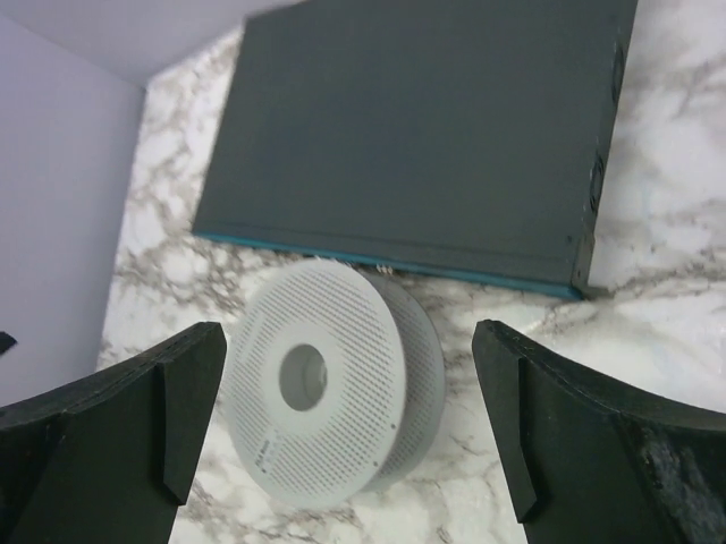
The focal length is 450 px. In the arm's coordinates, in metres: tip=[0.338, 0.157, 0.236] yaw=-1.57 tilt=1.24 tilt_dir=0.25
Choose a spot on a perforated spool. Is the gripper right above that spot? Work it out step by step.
Perforated spool: pixel (323, 427)
Going straight down, the gripper lands at: (519, 365)
Error right in the picture ≈ -0.148 m
Error up in the picture ≈ -0.040 m
Picture right, in the arm's axes = (cos(yaw), sin(yaw)) = (cos(-1.57), sin(-1.57)) = (0.001, -1.000)
Picture up, in the arm's axes = (-sin(yaw), cos(yaw)) = (1.000, 0.001)
Move = error right × picture right + error up × picture up = -0.148 × (0.001, -1.000) + (-0.040) × (1.000, 0.001) = (-0.040, 0.148) m
Goal = tip + move = (0.338, 0.157) + (-0.040, 0.148) = (0.298, 0.305) m
Length of the move = √((-0.040)² + 0.148²) = 0.153 m
Lined up (within 0.02 m)? 0.153 ≥ 0.02, so no
